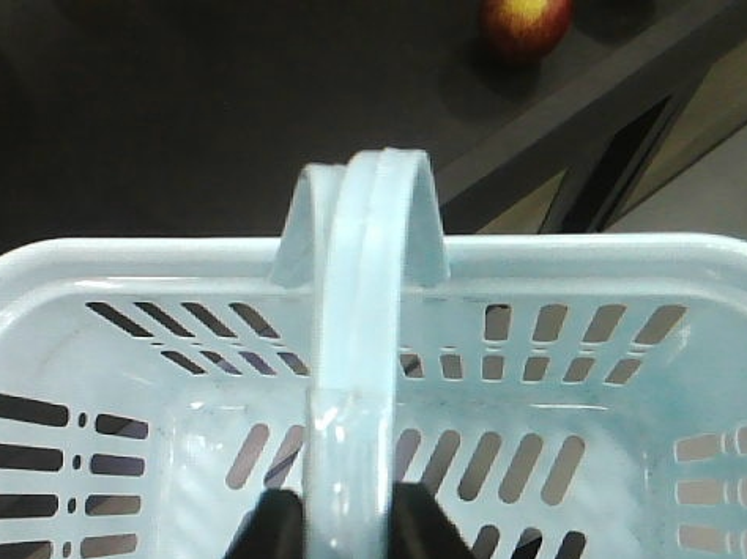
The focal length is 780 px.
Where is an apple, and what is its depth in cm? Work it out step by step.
Location: (522, 30)
Edge pixels: (481, 32), (564, 32)
Span in the image = 564 - 481 = 83 px
Actual span ≈ 6.6 cm
Distance = focal length × actual span / span in the image = 780 × 6.6 / 83 = 62.0 cm
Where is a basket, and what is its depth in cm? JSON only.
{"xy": [631, 413], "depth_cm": 32.5}
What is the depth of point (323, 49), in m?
0.680
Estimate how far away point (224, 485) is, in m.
0.351
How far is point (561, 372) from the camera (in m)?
0.299
